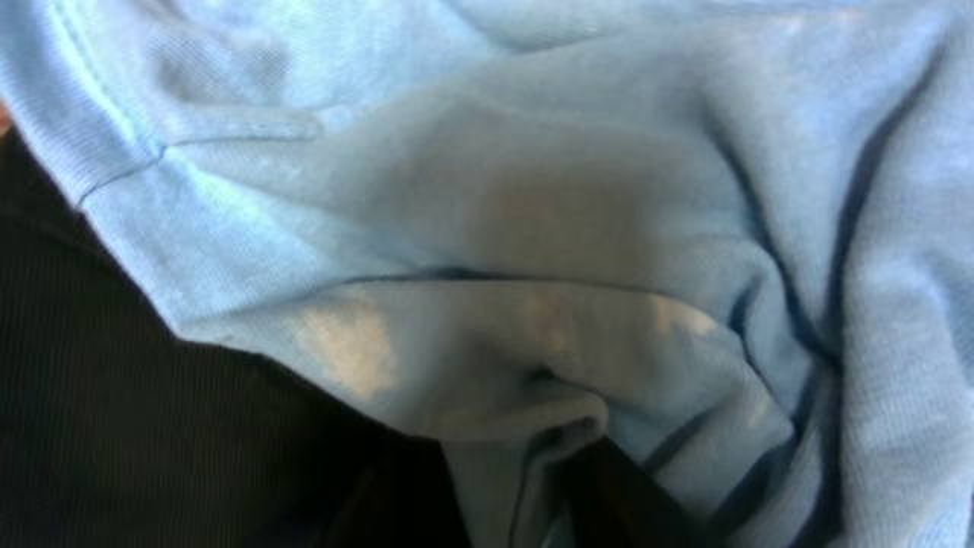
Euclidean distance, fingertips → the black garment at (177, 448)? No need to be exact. About 6 centimetres straight-line.
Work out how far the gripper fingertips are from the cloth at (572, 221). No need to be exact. roughly 5 centimetres
